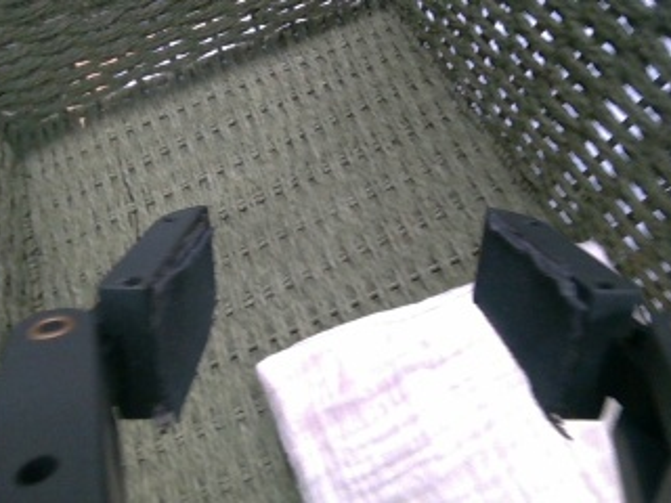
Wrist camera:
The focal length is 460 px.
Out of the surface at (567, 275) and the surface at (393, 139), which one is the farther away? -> The surface at (393, 139)
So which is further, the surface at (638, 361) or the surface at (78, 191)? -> The surface at (78, 191)
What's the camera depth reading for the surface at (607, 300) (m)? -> Approximately 0.070m
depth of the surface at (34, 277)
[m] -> Approximately 0.231m
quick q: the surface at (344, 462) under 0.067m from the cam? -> No
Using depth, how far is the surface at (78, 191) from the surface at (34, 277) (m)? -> Approximately 0.054m
